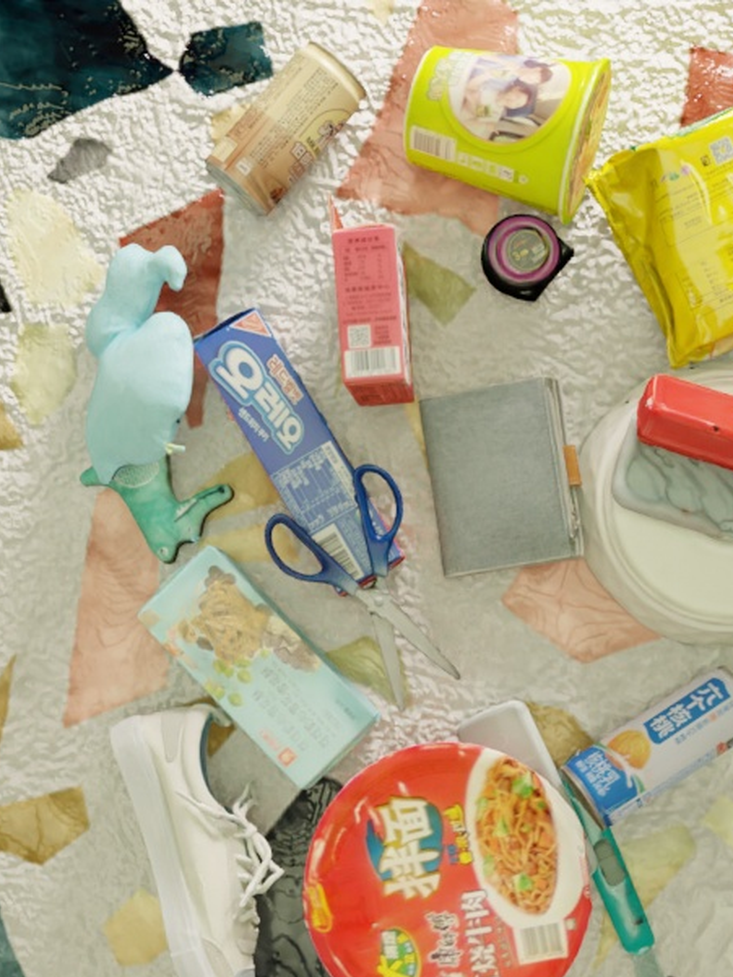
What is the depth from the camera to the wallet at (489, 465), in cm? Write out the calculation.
Opposite edges: (489, 386), (516, 567)
True span across the line of sight ~ 13.0 cm
Apparent span = sqrt((516 - 489)**2 + (567 - 386)**2) = 183 px
Focal length ~ 1490 px
Distance = focal length * true span / apparent span = 1490 * 13.0 / 183 = 105.8 cm
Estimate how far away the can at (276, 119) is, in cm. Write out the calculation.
Opposite edges: (340, 61), (233, 191)
True span across the line of sight ~ 11.9 cm
Apparent span = sqrt((340 - 233)**2 + (191 - 61)**2) = 168 px
Distance = focal length * true span / apparent span = 1490 * 11.9 / 168 = 105.5 cm
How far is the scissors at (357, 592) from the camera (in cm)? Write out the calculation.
Opposite edges: (350, 478), (459, 677)
True span across the line of sight ~ 15.5 cm
Apparent span = sqrt((459 - 350)**2 + (677 - 478)**2) = 227 px
Distance = focal length * true span / apparent span = 1490 * 15.5 / 227 = 101.7 cm
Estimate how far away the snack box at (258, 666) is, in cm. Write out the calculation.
Opposite edges: (166, 579), (344, 755)
True span across the line of sight ~ 17.8 cm
Apparent span = sqrt((344 - 166)**2 + (755 - 579)**2) = 250 px
Distance = focal length * true span / apparent span = 1490 * 17.8 / 250 = 106.1 cm
